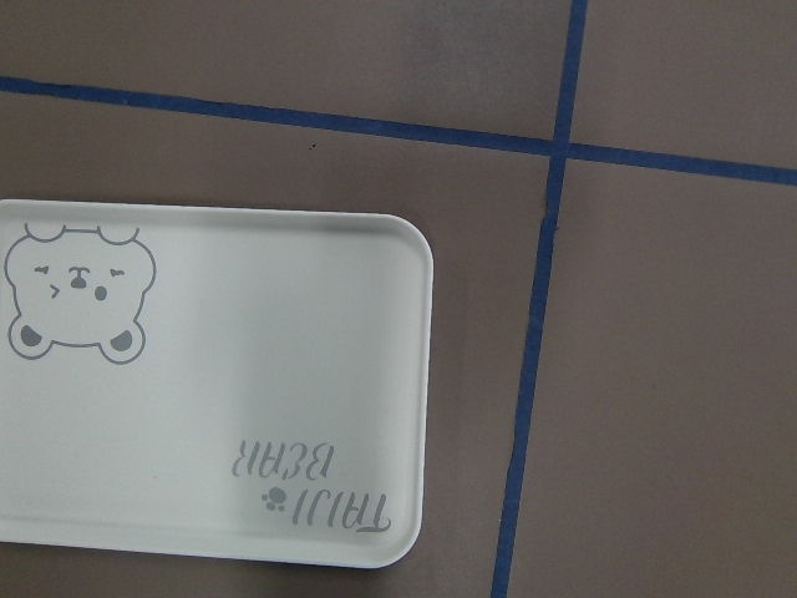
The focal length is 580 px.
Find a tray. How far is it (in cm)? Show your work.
Position in the image: (214, 366)
Edges: (203, 554), (217, 208)
Size in the image = sqrt((217 - 203)^2 + (554 - 208)^2) = 346 px
Physical size ≈ 22.6 cm
Distance = focal length * physical size / size in the image = 580 * 22.6 / 346 = 37.9 cm
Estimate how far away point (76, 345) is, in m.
0.383
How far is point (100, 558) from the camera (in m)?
0.381
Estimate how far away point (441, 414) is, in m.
0.372
